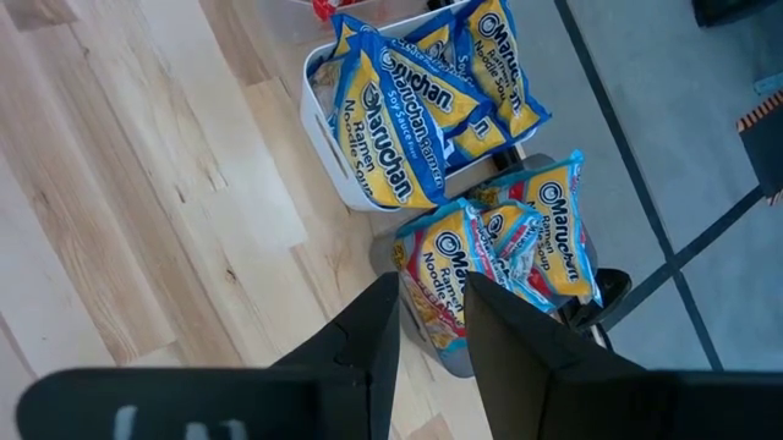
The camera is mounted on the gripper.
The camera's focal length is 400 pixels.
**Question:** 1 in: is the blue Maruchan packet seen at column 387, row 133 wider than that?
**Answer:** Yes.

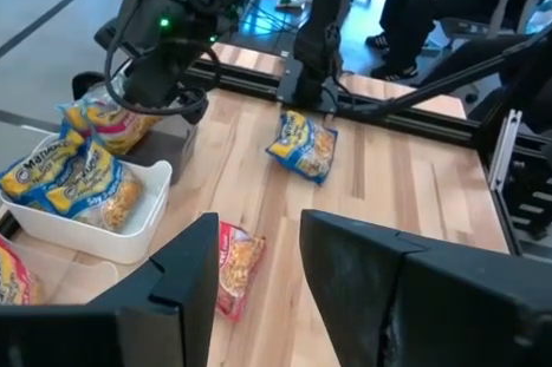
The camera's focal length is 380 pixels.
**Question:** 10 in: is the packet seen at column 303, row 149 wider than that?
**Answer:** No.

